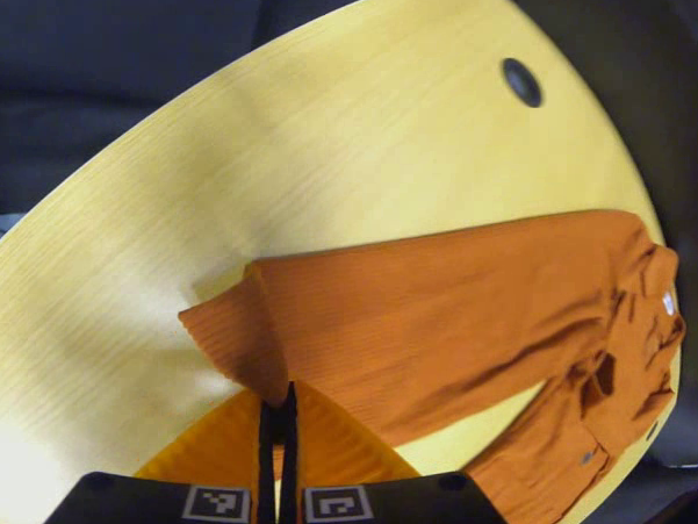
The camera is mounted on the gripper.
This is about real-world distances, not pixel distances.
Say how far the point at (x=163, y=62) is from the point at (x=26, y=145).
About 39 cm
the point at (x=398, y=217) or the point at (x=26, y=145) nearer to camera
The point at (x=398, y=217)
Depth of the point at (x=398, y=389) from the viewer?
About 21 cm
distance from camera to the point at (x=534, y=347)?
About 25 cm
